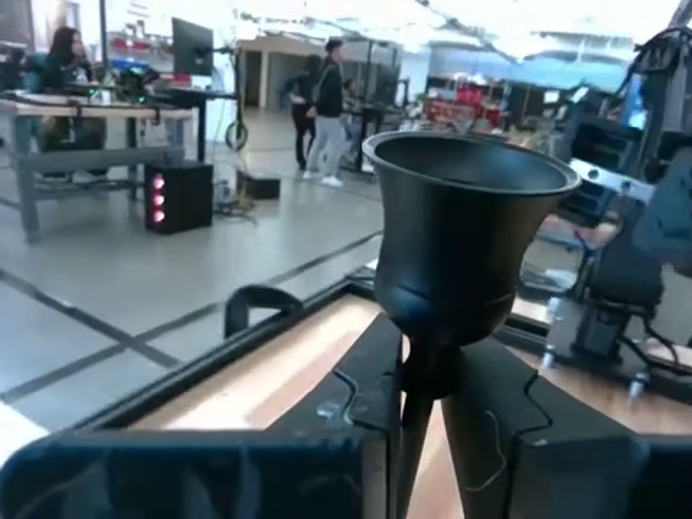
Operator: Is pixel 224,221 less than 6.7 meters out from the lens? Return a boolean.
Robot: true
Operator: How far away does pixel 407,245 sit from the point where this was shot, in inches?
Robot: The depth is 3.2 inches.
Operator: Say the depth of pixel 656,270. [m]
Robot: It's roughly 0.527 meters from the lens.
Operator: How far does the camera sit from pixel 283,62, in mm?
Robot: 5659 millimeters from the camera.
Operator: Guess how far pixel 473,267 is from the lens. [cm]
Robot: It's 7.9 centimeters away.
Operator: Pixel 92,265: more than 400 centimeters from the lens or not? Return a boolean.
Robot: false
